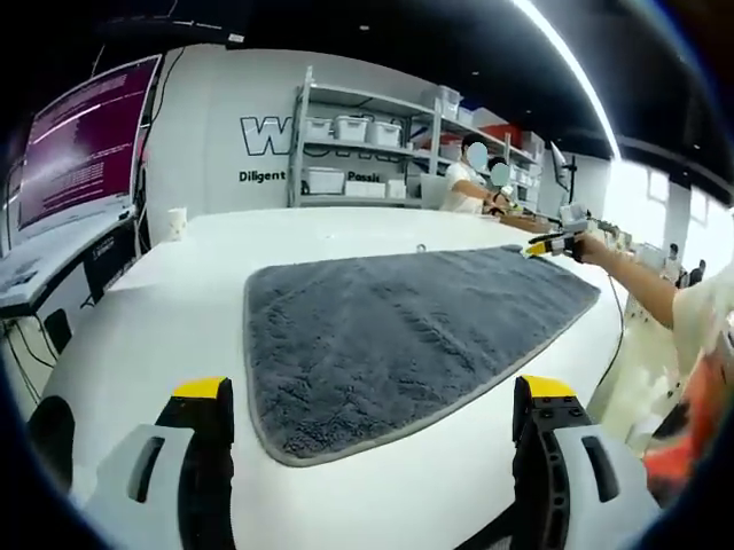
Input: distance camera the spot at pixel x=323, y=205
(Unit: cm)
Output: Looks like 272.7 centimeters.
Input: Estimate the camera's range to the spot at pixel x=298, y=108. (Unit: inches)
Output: It's roughly 84.3 inches from the lens.
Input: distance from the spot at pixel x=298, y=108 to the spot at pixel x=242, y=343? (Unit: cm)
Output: Just about 280.3 centimeters.
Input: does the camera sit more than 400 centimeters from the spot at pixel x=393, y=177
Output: No.
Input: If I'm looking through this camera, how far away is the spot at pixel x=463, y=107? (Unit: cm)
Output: About 325.1 centimeters from the camera.
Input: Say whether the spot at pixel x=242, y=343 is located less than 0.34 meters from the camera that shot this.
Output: Yes.
